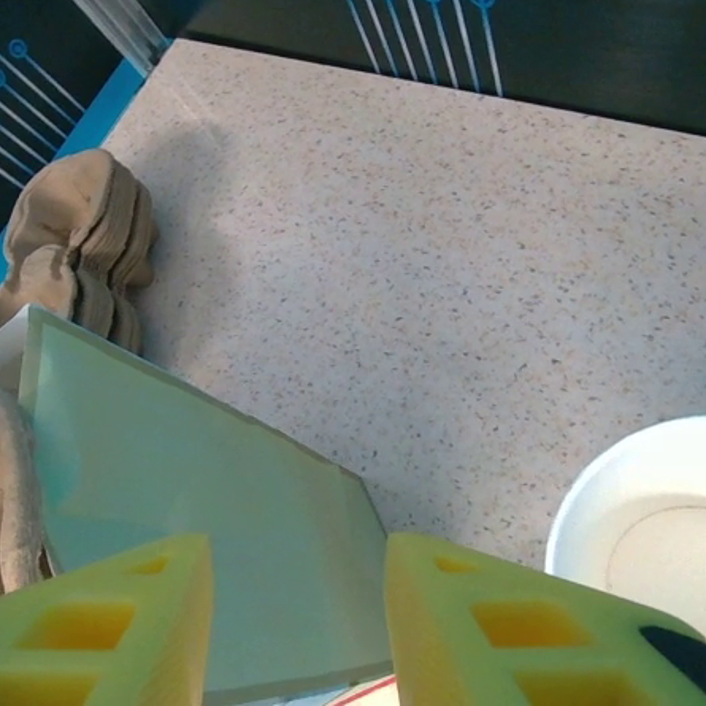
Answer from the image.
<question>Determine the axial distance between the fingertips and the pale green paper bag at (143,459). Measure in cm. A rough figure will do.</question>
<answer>8</answer>
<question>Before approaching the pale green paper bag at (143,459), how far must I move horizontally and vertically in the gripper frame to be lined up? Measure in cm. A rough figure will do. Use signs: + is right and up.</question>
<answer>(-4, -4)</answer>
